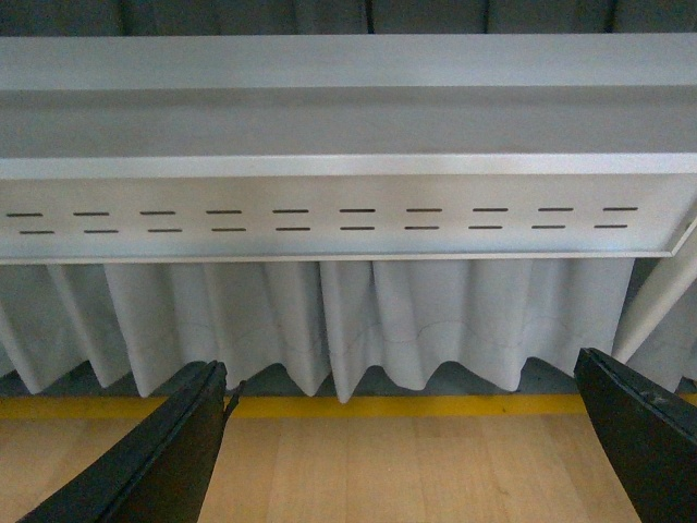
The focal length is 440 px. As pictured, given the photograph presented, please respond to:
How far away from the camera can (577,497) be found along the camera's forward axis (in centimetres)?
67.3

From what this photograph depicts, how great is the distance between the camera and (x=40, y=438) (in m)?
0.79

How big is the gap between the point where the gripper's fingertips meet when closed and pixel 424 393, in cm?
80.8

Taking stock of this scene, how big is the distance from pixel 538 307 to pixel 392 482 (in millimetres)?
385

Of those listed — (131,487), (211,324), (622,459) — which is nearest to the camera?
(131,487)

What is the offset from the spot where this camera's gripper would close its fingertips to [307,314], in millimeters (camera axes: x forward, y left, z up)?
(612, 76, -55)

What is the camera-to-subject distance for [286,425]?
0.80m

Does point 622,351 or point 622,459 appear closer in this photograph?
point 622,459

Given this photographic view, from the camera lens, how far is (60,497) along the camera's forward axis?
0.204ft

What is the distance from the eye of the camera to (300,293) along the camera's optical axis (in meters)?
0.70

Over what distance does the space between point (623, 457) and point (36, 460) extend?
0.95 m

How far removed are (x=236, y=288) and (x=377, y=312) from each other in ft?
0.79

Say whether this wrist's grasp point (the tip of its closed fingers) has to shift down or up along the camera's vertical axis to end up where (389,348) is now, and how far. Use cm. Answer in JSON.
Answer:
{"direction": "down", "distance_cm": 11.9}

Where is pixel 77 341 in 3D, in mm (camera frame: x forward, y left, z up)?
(788, 498, -137)

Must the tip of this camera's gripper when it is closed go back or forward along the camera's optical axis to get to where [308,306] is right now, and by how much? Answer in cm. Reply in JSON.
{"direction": "forward", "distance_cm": 61.0}

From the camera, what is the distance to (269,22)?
53.6 cm

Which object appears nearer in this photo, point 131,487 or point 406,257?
point 131,487

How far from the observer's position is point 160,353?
77.0cm

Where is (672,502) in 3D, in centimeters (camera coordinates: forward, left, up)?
(7.4, -5.5, -4.1)

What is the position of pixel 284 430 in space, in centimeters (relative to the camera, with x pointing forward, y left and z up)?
(78.6, 11.7, -29.9)

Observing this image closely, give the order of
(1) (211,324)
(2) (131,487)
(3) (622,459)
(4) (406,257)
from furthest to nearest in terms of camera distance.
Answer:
(1) (211,324), (4) (406,257), (3) (622,459), (2) (131,487)

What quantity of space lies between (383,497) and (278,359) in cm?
30.3

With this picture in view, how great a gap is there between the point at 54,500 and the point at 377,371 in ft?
2.67

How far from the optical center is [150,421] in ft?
0.25

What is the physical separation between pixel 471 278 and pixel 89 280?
2.080ft

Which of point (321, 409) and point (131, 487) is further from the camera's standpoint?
point (321, 409)

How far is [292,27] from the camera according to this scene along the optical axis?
54.3 centimetres
